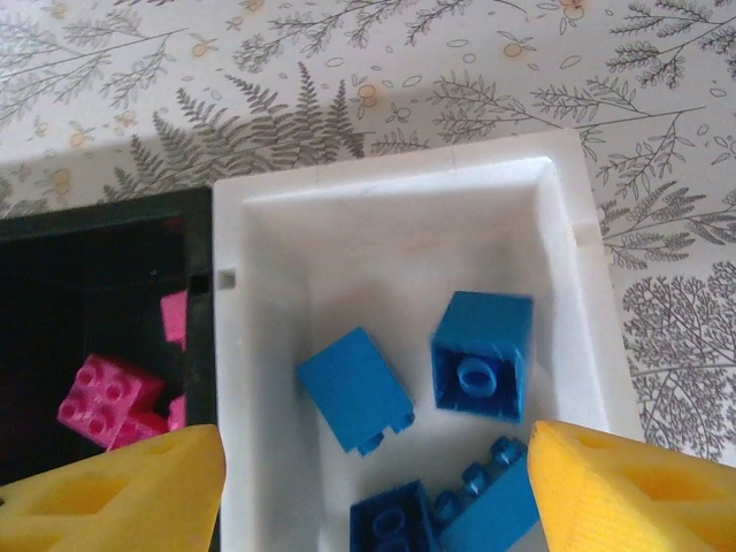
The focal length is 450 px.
To reach the white container @ 336,247 in this image, which way should the blue brick @ 353,388 go vertically?
=> up
Is the blue brick @ 353,388 broader than 1.4 cm?
=> yes
